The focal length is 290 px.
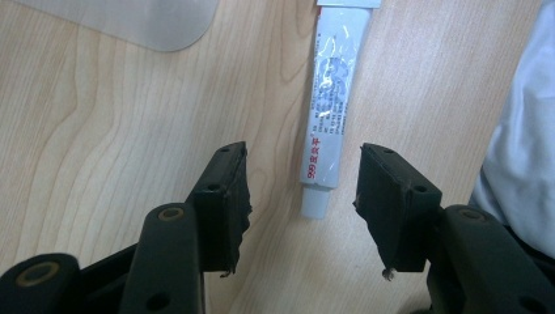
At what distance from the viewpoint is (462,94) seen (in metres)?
0.17

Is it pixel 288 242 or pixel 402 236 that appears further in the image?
pixel 288 242

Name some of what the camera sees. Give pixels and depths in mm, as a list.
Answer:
- counter (118, 138): 173 mm
- white tube (330, 111): 152 mm

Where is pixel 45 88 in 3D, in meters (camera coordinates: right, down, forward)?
(-0.143, -0.043, 0.173)

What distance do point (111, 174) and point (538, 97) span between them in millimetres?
285

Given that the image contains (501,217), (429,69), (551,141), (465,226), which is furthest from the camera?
(501,217)

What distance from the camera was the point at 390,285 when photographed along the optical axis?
17.1 centimetres

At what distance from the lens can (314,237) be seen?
171 millimetres

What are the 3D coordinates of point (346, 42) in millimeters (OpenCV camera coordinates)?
(38, -63, 156)

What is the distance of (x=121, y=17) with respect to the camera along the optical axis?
0.557 feet

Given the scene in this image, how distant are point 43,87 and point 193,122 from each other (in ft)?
0.31

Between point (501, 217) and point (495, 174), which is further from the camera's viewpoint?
point (501, 217)

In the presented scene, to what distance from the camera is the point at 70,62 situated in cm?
17.2

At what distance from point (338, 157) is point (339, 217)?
0.136 feet

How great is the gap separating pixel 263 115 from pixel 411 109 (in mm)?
88

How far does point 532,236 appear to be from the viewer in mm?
230

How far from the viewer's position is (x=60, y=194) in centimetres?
17.5

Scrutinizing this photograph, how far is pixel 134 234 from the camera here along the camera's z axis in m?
0.17
